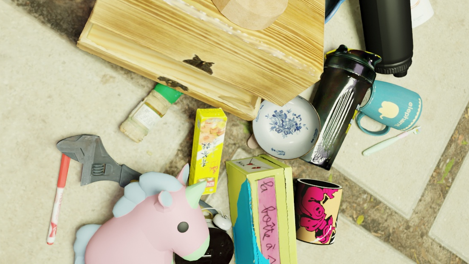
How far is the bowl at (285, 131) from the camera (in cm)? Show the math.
Edges: (252, 127), (320, 127)
Actual size across the line of sight ≈ 11.6 cm
Size in pixels = 320 − 252 = 68 px
Focal length ≈ 390 px
Depth = focal length × actual size / size in pixels = 390 × 11.6 / 68 = 66.5 cm
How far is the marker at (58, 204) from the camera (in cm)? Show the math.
Edges: (66, 155), (50, 244)
Actual size across the line of sight ≈ 13.1 cm
Size in pixels = √((66 − 50)² + (244 − 155)²) = 90 px
Depth = focal length × actual size / size in pixels = 390 × 13.1 / 90 = 56.8 cm
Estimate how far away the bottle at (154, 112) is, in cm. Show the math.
Edges: (170, 87), (127, 136)
Actual size across the line of sight ≈ 10.0 cm
Size in pixels = √((170 − 127)² + (136 − 87)²) = 65 px
Depth = focal length × actual size / size in pixels = 390 × 10.0 / 65 = 60.0 cm
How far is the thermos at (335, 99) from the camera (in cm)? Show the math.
Edges: (355, 49), (318, 166)
Actual size across the line of sight ≈ 22.1 cm
Size in pixels = √((355 − 318)² + (166 − 49)²) = 123 px
Depth = focal length × actual size / size in pixels = 390 × 22.1 / 123 = 70.1 cm
